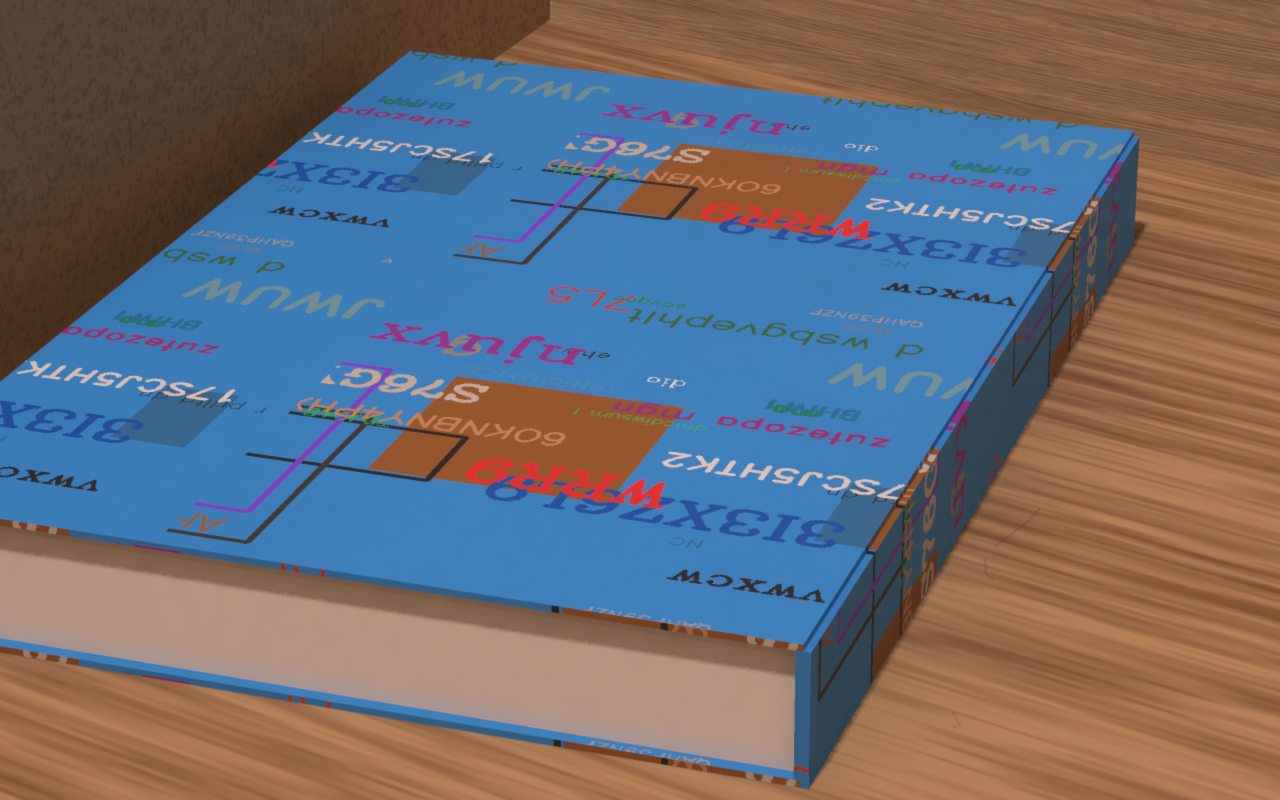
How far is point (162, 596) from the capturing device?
48.2 cm

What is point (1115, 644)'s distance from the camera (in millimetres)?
493

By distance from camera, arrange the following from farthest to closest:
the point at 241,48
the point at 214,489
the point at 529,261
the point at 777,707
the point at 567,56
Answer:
1. the point at 567,56
2. the point at 241,48
3. the point at 529,261
4. the point at 214,489
5. the point at 777,707

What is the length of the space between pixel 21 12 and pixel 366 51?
0.391ft

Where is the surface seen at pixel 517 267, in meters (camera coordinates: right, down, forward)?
(-0.019, -0.020, 0.563)

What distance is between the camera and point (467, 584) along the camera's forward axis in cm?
46.5

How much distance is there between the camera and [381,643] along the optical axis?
473mm

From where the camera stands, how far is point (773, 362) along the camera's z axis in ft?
1.74

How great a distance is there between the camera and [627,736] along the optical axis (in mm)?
467

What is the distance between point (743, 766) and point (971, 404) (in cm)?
8.1

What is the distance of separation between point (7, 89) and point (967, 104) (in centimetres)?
200.8

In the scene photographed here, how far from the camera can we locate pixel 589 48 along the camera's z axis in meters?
0.72

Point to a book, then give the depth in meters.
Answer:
(559, 408), 0.515 meters

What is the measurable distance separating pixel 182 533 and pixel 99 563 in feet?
0.04

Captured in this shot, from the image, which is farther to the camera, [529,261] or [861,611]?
[529,261]

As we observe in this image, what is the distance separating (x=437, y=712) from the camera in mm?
475

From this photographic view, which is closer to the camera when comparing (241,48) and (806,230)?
(806,230)

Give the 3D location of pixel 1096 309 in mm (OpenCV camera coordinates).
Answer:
(75, -15, 599)
